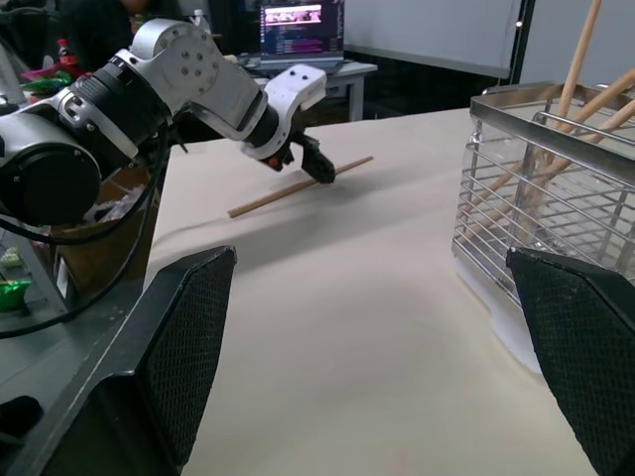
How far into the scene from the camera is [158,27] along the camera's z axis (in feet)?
0.974

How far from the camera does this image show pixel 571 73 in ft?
0.831

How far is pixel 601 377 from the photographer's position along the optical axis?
6.7cm

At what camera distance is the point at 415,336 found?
0.274 m

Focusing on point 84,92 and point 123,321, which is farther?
point 84,92

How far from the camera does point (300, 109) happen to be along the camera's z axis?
446 millimetres

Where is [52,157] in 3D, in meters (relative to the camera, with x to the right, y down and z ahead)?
(-0.167, -0.052, 0.247)

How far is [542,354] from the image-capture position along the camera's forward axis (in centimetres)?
8.6

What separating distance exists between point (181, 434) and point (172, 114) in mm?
304

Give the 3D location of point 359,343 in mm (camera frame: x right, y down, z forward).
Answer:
(31, 73, 272)

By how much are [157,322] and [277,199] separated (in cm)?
41.5

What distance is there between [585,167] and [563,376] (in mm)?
147

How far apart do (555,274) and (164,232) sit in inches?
15.83

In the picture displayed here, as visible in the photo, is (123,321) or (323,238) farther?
(323,238)

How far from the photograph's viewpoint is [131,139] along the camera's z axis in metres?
0.302

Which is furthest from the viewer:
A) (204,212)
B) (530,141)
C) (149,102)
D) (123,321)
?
(204,212)

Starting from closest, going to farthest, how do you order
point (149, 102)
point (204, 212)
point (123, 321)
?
point (123, 321), point (149, 102), point (204, 212)

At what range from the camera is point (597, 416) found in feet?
0.224

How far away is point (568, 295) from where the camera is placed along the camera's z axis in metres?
0.077

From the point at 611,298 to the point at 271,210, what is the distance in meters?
0.397

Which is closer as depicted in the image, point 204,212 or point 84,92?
point 84,92

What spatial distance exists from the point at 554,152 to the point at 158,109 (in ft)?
0.907

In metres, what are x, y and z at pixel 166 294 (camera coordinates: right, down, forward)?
(-0.027, 0.010, 0.070)
